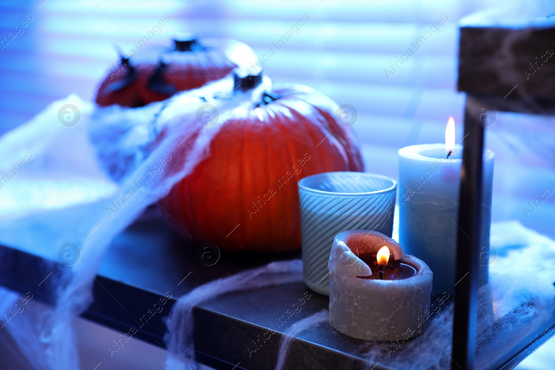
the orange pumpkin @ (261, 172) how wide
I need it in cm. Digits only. 16.2
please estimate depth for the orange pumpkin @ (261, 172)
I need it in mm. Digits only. 604
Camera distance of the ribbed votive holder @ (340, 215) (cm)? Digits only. 54.1
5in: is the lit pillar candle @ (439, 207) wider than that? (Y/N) N
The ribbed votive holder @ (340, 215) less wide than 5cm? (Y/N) N
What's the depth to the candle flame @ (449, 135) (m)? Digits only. 0.532
